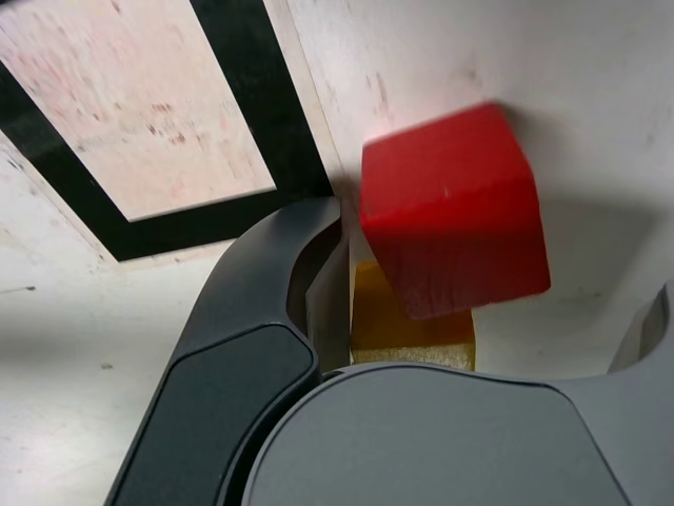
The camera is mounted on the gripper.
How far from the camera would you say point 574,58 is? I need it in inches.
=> About 4.2 inches.
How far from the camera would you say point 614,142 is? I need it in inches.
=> About 4.8 inches.
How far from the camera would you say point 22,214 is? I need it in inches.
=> About 6.2 inches.
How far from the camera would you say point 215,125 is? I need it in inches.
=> About 5.0 inches.
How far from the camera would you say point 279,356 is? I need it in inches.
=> About 2.8 inches.
